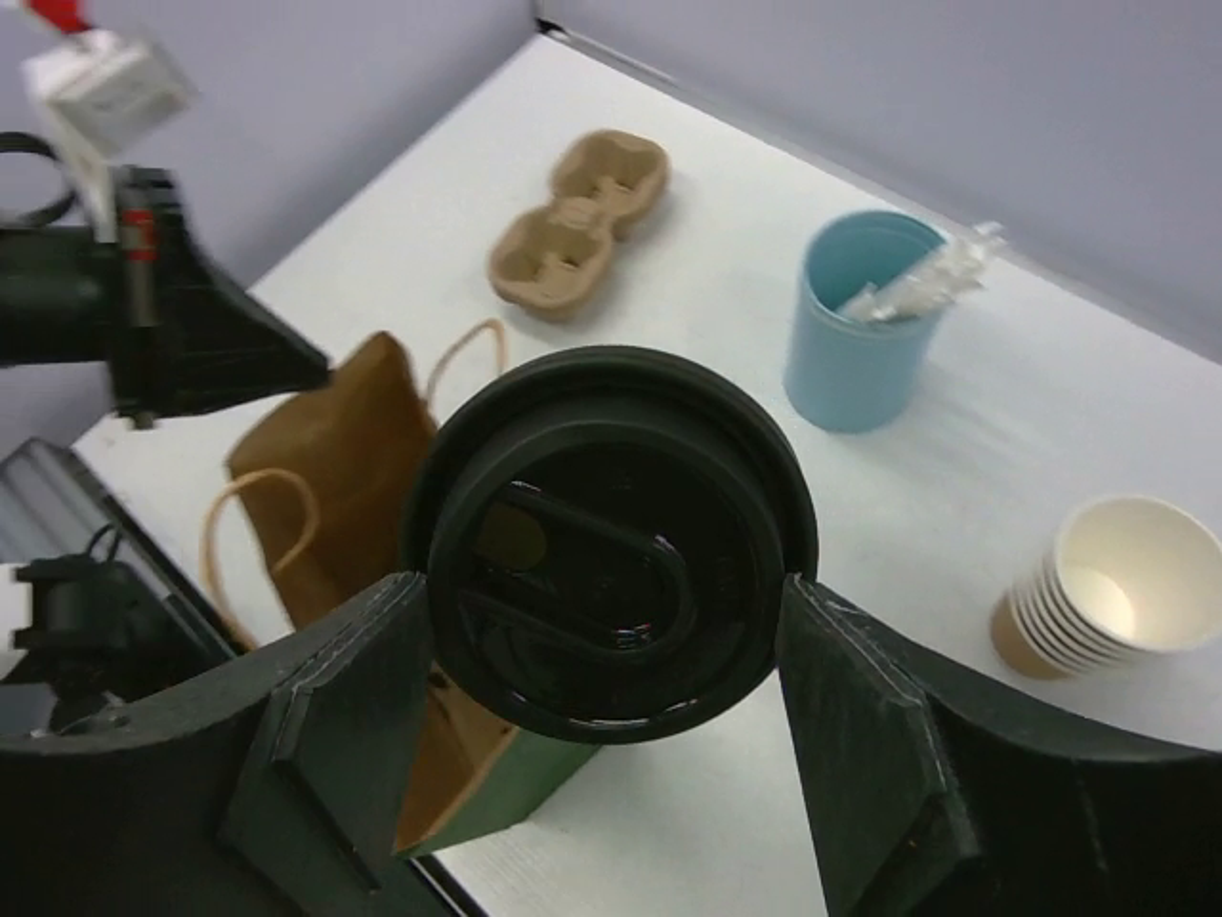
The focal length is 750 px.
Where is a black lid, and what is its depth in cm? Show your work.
Location: (608, 564)
Endpoints: (554, 354), (670, 734)
Size in the image = √((670 − 554)² + (734 − 354)²) = 397 px
Physical size ≈ 8.2 cm
Depth = focal length × physical size ÷ size in the image = 750 × 8.2 ÷ 397 = 15.5 cm
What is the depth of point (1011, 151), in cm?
64.0
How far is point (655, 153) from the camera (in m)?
0.723
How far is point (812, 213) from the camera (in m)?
0.742
